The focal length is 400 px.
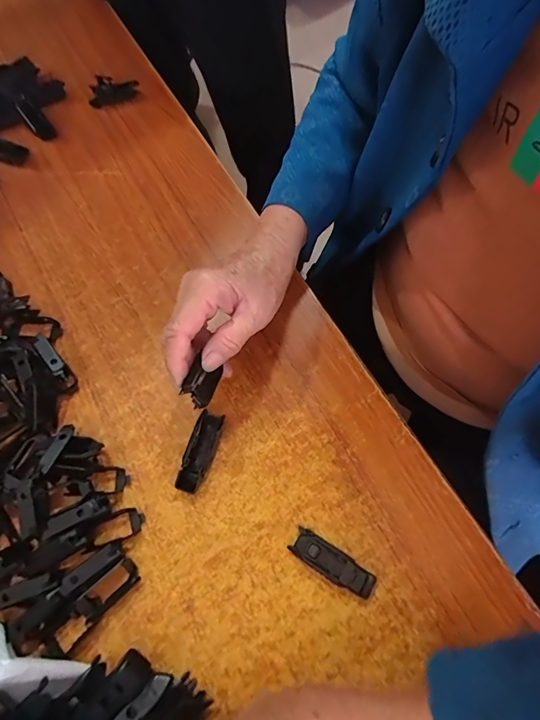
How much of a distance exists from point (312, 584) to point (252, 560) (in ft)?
0.163

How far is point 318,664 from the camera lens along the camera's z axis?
29.1 centimetres

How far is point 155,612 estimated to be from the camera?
0.305 meters

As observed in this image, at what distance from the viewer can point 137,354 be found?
38.0 cm

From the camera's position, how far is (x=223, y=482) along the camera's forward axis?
33.8 cm

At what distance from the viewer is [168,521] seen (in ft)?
1.074

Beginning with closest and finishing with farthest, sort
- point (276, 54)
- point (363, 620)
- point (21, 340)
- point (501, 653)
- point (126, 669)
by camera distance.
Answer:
point (501, 653) < point (126, 669) < point (363, 620) < point (21, 340) < point (276, 54)

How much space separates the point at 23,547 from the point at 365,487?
0.277 meters

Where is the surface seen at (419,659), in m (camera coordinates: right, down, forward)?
(0.108, 0.216, 0.289)

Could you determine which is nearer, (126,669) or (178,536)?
(126,669)

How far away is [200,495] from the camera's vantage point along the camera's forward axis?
334 millimetres

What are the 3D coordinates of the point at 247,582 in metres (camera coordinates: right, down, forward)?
(-0.018, 0.173, 0.311)

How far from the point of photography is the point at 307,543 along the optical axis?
0.308 metres

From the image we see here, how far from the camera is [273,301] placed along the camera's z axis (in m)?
0.308

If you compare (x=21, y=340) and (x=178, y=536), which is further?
(x=21, y=340)

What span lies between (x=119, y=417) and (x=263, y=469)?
0.138 meters

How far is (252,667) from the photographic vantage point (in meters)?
0.291

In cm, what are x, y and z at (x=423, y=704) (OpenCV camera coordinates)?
(8.1, 18.3, 21.2)

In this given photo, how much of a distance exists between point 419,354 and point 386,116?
205 mm

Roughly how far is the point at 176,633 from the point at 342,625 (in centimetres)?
12.5

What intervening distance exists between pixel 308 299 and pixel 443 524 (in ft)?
0.745

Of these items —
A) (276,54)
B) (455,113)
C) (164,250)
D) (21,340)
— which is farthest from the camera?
(276,54)

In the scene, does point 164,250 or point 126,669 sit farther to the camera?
point 164,250
